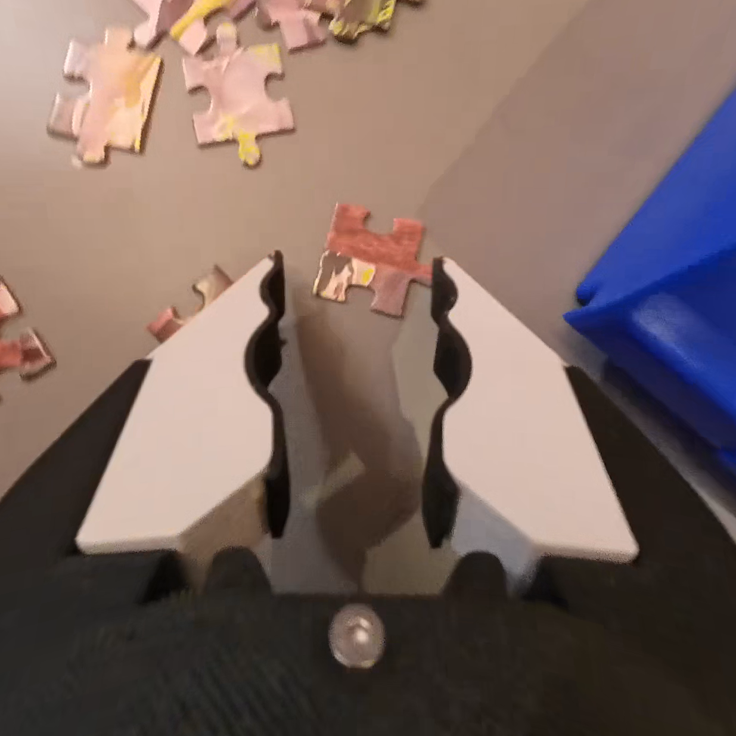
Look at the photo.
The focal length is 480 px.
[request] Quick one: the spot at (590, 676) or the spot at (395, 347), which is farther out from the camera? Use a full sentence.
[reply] Of the spot at (395, 347) and the spot at (590, 676), the more distant from the viewpoint is the spot at (395, 347).
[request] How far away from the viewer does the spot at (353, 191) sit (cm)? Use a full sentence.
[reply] The picture puts the spot at (353, 191) at a depth of 16.1 cm.
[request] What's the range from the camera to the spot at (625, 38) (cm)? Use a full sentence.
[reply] The camera sees the spot at (625, 38) at a depth of 16.5 cm.
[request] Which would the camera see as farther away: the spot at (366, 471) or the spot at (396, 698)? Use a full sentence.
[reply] Comparing how far the spot at (366, 471) and the spot at (396, 698) are from the camera, the farther is the spot at (366, 471).
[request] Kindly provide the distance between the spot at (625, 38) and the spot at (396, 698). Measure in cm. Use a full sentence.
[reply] The Euclidean distance from the spot at (625, 38) to the spot at (396, 698) measures 21.5 cm.
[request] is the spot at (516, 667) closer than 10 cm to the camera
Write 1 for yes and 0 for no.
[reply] 1
